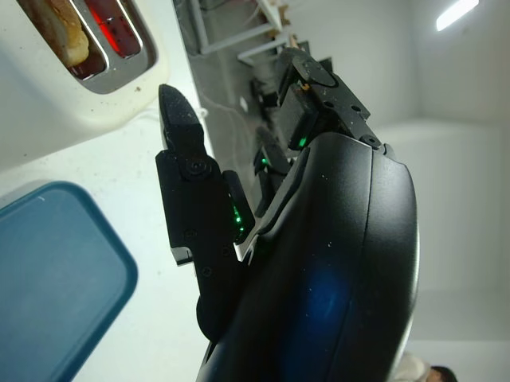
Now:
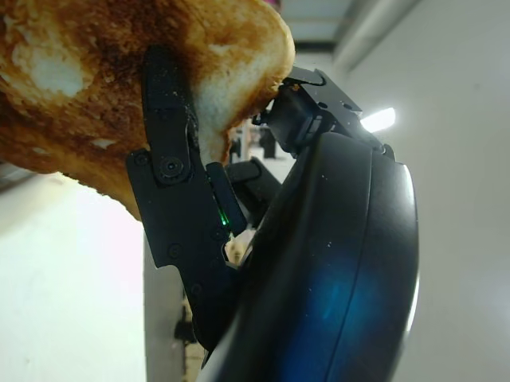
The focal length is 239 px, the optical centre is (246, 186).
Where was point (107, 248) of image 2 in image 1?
hidden
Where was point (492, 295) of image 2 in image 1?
out of view
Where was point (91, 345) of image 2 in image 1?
hidden
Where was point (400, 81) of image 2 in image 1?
out of view
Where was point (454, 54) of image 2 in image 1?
out of view
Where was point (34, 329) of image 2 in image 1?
[157, 250]
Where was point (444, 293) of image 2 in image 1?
out of view
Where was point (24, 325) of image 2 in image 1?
[149, 246]
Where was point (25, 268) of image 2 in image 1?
[138, 206]
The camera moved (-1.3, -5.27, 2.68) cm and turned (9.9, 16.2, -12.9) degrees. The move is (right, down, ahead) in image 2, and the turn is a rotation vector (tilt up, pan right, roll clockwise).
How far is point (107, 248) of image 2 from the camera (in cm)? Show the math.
In image 1: hidden, so can't triangulate
Depth by eye ≈ 39.4 cm
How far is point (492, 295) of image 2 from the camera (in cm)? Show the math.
In image 1: out of view, so can't triangulate
Depth by eye ≈ 175.6 cm
